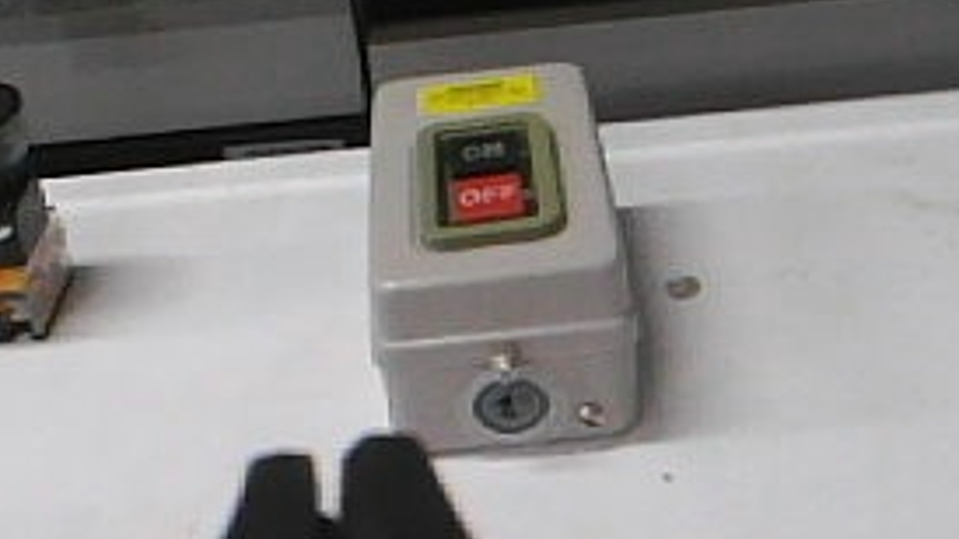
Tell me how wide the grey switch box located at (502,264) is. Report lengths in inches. 2.3 in, roughly.
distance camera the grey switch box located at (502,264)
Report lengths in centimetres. It's roughly 37.4 cm from the lens.
